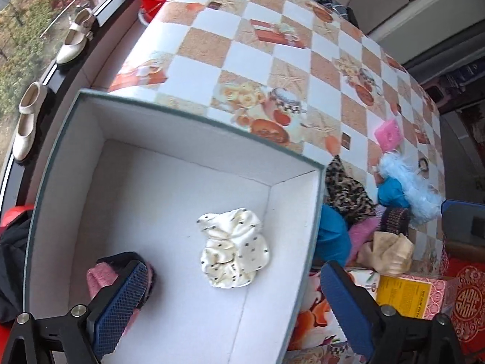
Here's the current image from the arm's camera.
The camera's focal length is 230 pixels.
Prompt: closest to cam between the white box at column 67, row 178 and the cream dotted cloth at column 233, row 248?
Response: The white box.

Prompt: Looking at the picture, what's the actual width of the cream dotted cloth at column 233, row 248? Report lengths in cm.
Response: 6.5 centimeters.

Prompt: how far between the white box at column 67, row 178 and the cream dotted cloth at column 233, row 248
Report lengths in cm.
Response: 16.1 centimeters.

